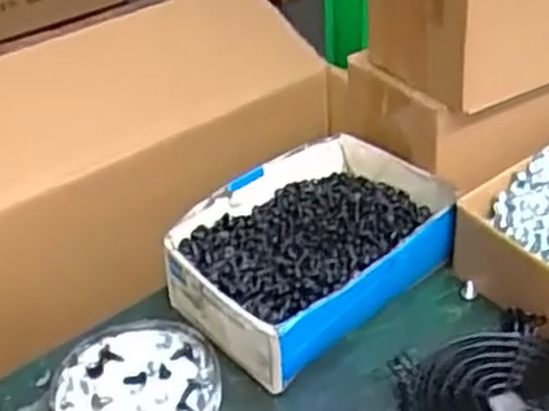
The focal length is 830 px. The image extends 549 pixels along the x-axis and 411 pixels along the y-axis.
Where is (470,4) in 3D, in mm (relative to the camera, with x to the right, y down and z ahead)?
(105, -108, 440)

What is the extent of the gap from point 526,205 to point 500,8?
0.115 m

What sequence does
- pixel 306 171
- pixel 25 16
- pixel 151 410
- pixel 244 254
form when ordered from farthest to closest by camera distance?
pixel 25 16 → pixel 306 171 → pixel 244 254 → pixel 151 410

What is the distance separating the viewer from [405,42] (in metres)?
0.507

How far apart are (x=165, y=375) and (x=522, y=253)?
0.682ft

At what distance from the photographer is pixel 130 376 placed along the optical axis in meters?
0.461

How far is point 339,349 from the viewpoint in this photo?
470mm

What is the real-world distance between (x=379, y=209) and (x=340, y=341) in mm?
94

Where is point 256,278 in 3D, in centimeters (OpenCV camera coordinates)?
(-1.0, 4.2, 47.7)

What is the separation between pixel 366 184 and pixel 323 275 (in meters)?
0.087

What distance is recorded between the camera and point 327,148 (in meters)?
0.556

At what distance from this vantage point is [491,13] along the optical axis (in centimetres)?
45.2

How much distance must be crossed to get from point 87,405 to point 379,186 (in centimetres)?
22.5

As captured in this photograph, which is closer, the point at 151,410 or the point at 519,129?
the point at 151,410

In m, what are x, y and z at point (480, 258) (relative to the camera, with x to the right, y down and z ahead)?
(0.121, 0.031, 0.482)

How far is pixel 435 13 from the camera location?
0.471m

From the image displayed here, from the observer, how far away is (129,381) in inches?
17.93

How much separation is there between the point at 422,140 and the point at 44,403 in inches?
11.77

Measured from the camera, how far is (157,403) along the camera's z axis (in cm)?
44.5

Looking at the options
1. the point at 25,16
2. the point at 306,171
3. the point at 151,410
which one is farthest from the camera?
the point at 25,16

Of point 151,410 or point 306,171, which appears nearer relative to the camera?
point 151,410

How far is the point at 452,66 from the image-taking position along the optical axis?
46.9 centimetres

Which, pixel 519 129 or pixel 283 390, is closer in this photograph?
pixel 283 390
